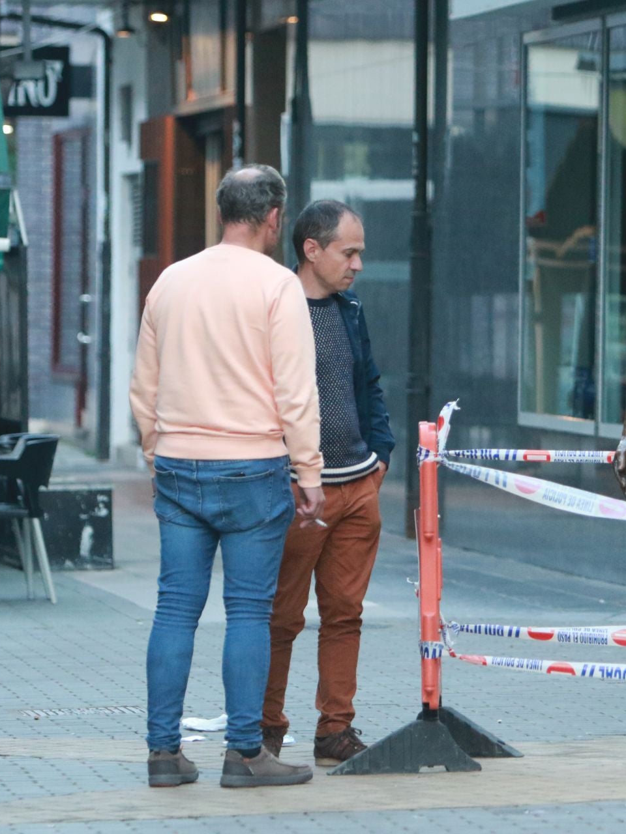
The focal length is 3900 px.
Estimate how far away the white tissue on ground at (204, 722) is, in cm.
1436.7
